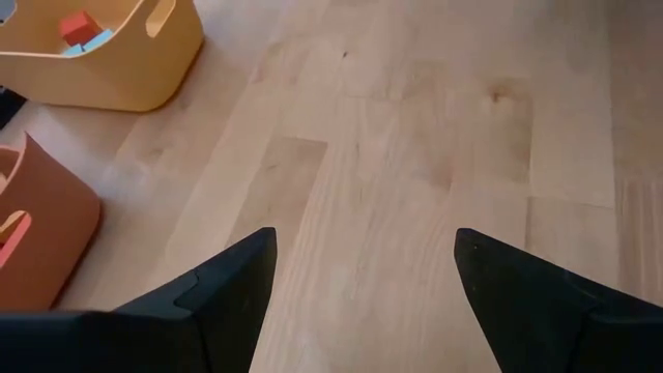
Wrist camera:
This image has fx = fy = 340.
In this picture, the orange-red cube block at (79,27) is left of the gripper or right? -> Left for the orange-red cube block at (79,27).
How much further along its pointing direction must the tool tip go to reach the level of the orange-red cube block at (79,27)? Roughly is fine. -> 28 cm.
